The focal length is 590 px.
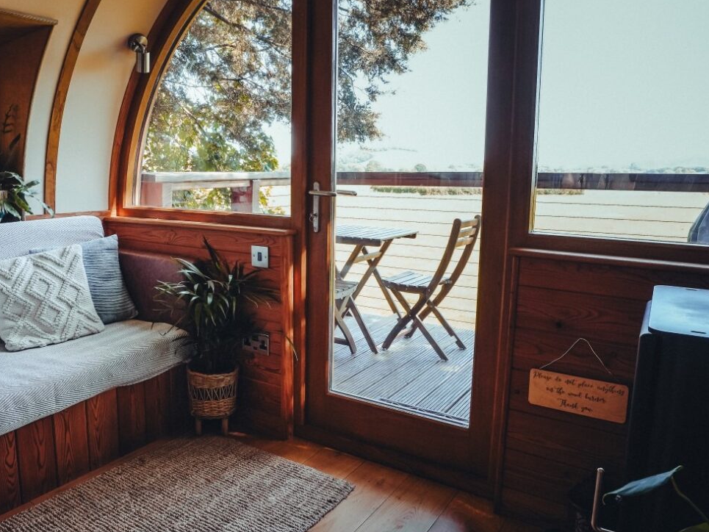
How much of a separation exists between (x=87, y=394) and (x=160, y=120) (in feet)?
5.01

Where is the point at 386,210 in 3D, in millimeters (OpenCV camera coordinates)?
(126, -227, 2426)

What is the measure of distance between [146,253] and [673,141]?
91.0 inches

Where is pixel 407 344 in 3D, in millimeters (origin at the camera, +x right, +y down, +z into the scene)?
(220, 335, 2570)

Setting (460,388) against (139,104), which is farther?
(139,104)

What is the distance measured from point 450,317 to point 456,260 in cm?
25

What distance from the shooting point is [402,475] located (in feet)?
7.79

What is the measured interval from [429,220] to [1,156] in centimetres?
214

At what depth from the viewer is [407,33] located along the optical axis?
89.5 inches

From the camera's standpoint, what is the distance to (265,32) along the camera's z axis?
8.54 feet

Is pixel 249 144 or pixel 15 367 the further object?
pixel 249 144

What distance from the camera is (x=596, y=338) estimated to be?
1937 millimetres

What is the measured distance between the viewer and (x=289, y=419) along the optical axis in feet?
8.62

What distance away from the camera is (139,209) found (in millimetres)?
3116

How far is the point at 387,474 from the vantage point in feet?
7.81

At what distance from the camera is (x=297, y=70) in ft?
7.98

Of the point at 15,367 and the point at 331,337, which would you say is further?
the point at 331,337

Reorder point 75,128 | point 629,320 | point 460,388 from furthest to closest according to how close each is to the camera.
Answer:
point 75,128, point 460,388, point 629,320

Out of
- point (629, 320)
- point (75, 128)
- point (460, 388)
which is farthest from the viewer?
point (75, 128)

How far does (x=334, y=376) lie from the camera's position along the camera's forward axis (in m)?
2.60

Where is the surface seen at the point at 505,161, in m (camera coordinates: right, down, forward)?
(0.51, -0.36, 2.09)

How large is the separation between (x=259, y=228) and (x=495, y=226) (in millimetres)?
1033

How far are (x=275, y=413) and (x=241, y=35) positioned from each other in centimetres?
174
